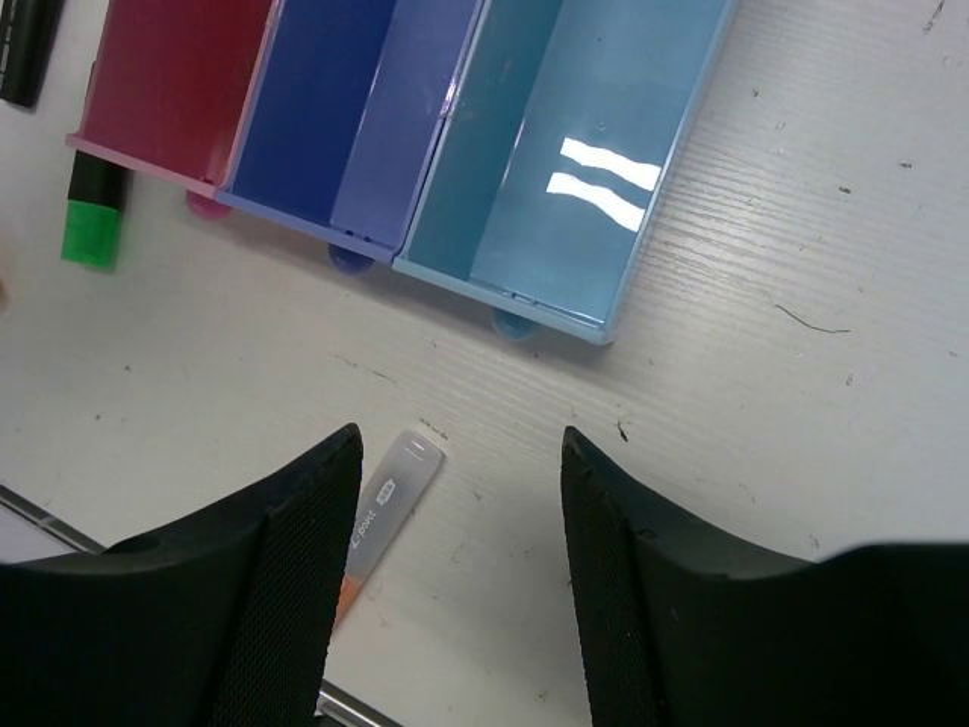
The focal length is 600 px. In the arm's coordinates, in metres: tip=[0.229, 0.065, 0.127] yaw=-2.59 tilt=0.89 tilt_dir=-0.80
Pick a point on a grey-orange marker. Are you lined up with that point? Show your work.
Grey-orange marker: pixel (386, 502)
Going straight down, the gripper lands at: (538, 405)
Error right in the picture ~ -0.070 m
Error up in the picture ~ -0.047 m
Picture right, in the arm's axes = (cos(yaw), sin(yaw)) = (cos(-2.59), sin(-2.59)) = (-0.852, -0.524)
Picture up, in the arm's axes = (-sin(yaw), cos(yaw)) = (0.524, -0.852)
Move = error right * picture right + error up * picture up = -0.070 * (-0.852, -0.524) + (-0.047) * (0.524, -0.852) = (0.035, 0.077) m
New position = tip + move = (0.229, 0.065) + (0.035, 0.077) = (0.264, 0.142) m
Length of the move = sqrt(0.035**2 + 0.077**2) = 0.085 m
Lined up (within 0.02 m)? 0.085 >= 0.02, so no
